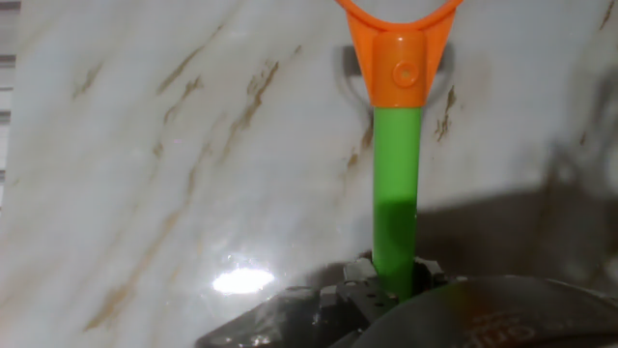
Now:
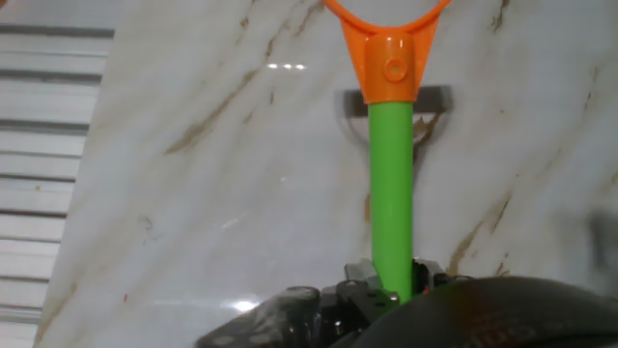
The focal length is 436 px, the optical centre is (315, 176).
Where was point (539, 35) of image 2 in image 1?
[487, 142]
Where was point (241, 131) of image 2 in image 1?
[169, 293]
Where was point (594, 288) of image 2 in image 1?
out of view
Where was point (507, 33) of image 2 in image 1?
[453, 142]
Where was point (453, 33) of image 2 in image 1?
hidden
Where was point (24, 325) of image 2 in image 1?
out of view
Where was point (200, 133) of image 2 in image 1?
[122, 300]
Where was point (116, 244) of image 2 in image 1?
out of view
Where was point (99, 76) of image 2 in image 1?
out of view
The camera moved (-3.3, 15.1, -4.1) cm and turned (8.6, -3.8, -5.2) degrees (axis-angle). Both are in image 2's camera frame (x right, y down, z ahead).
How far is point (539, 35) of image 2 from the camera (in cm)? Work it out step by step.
Same point in image 1: (487, 142)
Lens distortion: small
With the camera's turn undone = (487, 142) rotated by (-8.6, 3.8, 5.2) degrees = (521, 225)
Parallax in y = 225 - 35 = 190 px
Pixels from centre = 225 - 176 = 49 px
Depth = (focal length * move down - pixels from centre * move ahead) / parallax = (436 * 15.1 - 49 * (-4.1)) / 190 = (6583.6 - (-200.9)) / 190 = 6784.5 / 190 = 35.7 cm
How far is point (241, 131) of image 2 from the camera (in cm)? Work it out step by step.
Same point in image 1: (169, 293)
Lens distortion: small
With the camera's turn undone = (169, 293) rotated by (-8.6, 3.8, 5.2) degrees = (181, 350)
Parallax in y = 350 - 131 = 219 px
Pixels from centre = 350 - 176 = 174 px
Depth = (focal length * move down - pixels from centre * move ahead) / parallax = (436 * 15.1 - 174 * (-4.1)) / 219 = (6583.6 - (-713.4)) / 219 = 7297 / 219 = 33.3 cm
